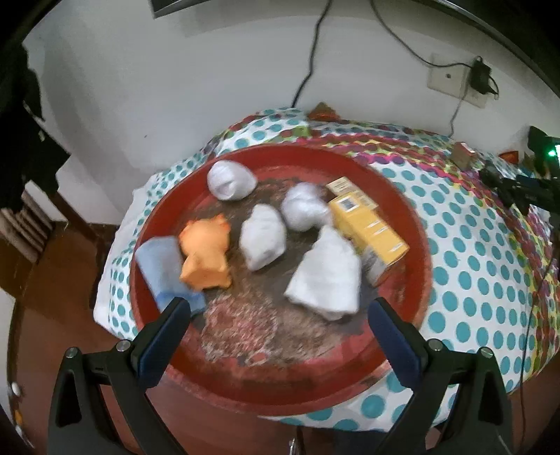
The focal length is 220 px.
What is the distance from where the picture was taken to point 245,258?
0.24 metres

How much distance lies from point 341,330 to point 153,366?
166mm

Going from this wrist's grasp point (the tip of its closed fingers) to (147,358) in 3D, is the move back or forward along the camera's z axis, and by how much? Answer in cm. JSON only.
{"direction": "back", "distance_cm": 7.0}

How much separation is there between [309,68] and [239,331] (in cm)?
46.4

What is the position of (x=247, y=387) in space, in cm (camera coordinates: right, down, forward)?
(-2.8, 13.4, 15.8)

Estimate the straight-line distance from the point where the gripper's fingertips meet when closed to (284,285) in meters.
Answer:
0.09

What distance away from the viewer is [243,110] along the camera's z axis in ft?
1.44

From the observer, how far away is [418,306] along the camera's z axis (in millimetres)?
151

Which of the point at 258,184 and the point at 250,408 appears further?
the point at 258,184

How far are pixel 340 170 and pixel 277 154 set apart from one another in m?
0.10

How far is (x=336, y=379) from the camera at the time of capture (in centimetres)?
15.0

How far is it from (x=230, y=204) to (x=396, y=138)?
349mm

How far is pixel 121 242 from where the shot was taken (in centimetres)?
46.7

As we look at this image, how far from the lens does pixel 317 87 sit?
1.204 feet

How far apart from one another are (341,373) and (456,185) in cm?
35.3

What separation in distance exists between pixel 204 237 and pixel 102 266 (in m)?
1.04

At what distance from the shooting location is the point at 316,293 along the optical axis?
0.567 ft

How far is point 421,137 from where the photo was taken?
0.36 metres

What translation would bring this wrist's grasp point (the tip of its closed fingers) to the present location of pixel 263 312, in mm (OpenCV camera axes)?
(-15, 39, 72)

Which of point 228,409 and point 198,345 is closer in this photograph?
point 228,409

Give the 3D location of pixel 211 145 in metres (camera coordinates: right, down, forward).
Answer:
(-0.172, -0.233, 0.492)

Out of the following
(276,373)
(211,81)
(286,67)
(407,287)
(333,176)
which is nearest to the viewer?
(276,373)

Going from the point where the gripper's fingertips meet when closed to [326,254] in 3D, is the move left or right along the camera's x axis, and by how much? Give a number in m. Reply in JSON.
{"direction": "right", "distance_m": 0.040}

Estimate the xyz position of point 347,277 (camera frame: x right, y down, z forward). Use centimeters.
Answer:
(5.5, 3.2, 16.7)

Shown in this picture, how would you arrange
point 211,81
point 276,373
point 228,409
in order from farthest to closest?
point 211,81, point 276,373, point 228,409

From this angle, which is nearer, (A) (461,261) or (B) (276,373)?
(B) (276,373)

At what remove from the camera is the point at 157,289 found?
0.17 m
